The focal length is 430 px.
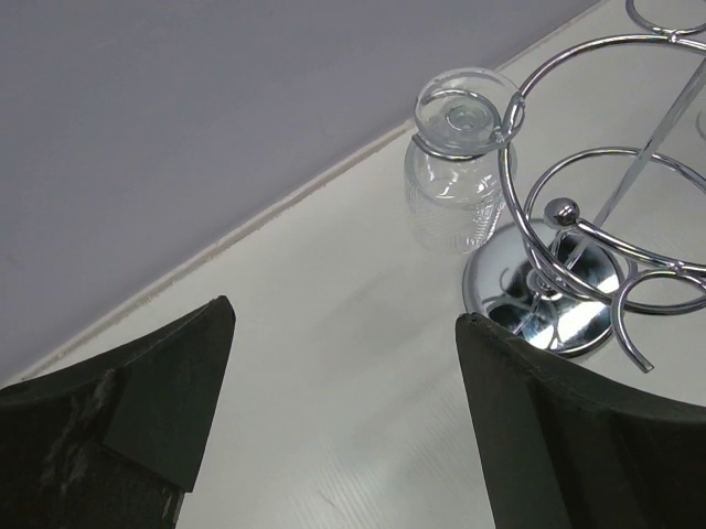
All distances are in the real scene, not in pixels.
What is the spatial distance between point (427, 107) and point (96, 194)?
288 mm

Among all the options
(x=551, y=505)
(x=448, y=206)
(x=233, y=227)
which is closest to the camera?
(x=551, y=505)

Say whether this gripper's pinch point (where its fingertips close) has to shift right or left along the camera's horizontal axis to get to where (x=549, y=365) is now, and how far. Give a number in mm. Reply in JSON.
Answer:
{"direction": "right", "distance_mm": 49}

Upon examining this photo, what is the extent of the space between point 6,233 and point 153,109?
0.503 ft

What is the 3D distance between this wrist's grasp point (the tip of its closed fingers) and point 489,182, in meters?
0.142

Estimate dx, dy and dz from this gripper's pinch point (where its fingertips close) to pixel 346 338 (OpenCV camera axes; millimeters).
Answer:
(-3, 50, 279)

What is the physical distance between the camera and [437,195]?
0.255 metres

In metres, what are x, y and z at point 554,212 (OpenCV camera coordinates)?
(0.082, -0.024, 0.178)

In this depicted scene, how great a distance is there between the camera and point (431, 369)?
0.406m

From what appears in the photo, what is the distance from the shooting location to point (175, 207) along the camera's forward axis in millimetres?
423

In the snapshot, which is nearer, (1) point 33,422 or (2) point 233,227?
(1) point 33,422

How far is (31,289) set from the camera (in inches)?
15.52

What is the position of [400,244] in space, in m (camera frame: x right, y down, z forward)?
(0.048, -0.027, 0.460)

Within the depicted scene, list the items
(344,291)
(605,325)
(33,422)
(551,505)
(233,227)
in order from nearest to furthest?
(33,422) → (551,505) → (605,325) → (344,291) → (233,227)

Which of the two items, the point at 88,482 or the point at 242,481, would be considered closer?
the point at 88,482

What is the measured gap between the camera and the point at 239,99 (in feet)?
1.217

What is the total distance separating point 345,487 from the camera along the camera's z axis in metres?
0.376

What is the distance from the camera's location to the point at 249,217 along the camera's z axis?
0.497 metres

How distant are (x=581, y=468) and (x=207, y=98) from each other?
14.40 inches

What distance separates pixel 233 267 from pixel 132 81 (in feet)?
0.712

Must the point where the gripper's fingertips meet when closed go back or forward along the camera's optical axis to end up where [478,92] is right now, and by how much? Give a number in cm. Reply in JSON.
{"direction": "forward", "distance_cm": 7.9}

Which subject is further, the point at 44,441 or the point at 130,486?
the point at 130,486

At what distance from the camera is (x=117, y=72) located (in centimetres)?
29.5

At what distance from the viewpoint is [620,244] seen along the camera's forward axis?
17.2cm

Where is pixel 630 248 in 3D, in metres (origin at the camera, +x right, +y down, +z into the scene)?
(0.109, -0.008, 0.170)

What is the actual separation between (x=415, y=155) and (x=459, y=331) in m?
0.133

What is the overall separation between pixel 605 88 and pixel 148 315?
58.4 cm
